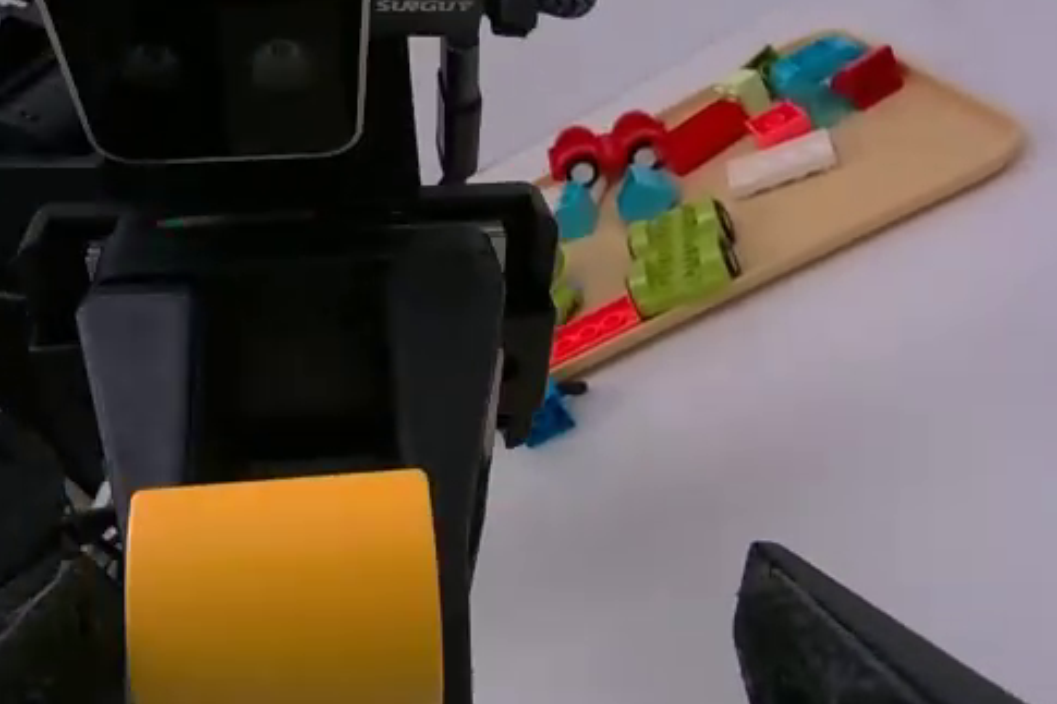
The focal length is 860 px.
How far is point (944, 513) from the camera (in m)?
0.329
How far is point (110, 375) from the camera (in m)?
0.131
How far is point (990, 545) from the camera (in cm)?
31.0
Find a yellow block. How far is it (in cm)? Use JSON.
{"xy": [286, 654], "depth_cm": 8.1}
